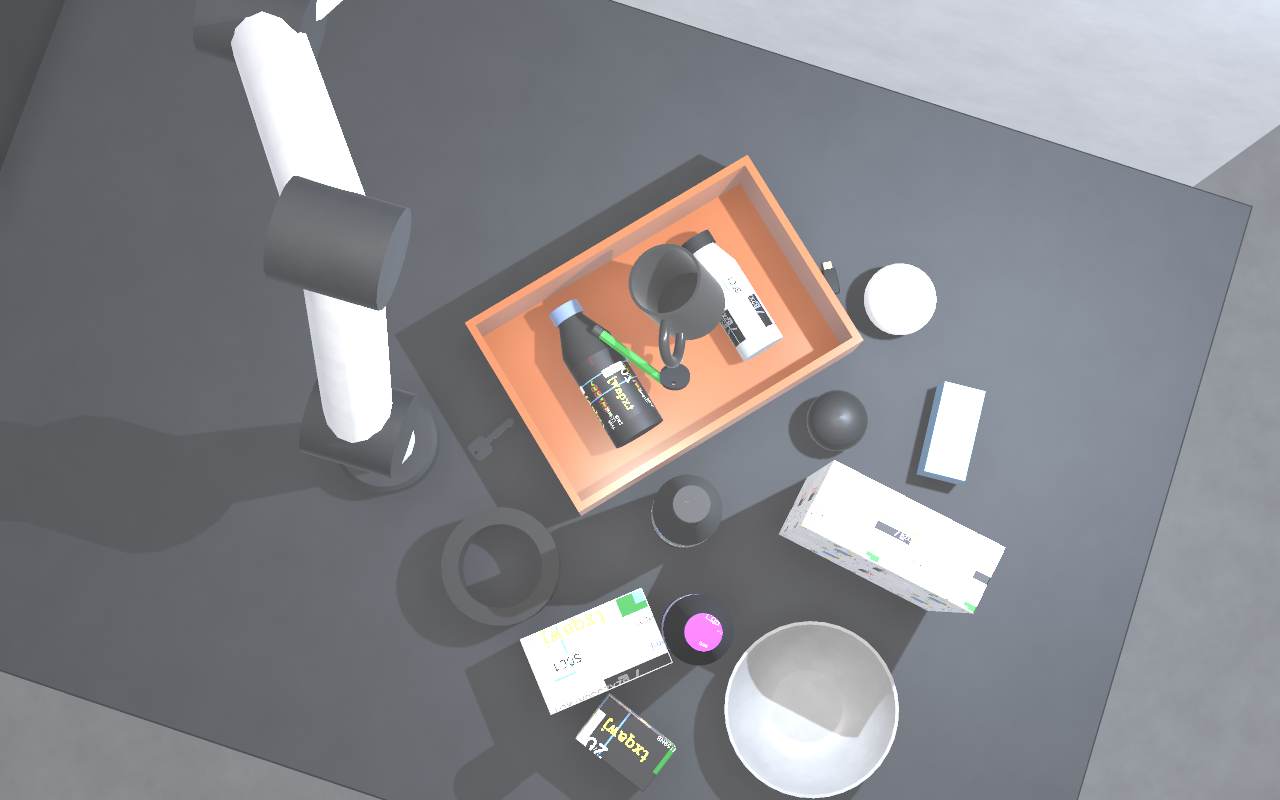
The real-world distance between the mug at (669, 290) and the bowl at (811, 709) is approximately 0.41 m.
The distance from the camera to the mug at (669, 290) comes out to 1.60 m.
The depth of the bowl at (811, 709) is 1.59 m.
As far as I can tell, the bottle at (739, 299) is 1.59 m from the camera.
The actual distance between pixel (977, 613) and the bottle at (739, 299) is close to 0.37 m.
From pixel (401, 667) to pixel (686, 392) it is 0.37 m.
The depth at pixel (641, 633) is 1.54 m.
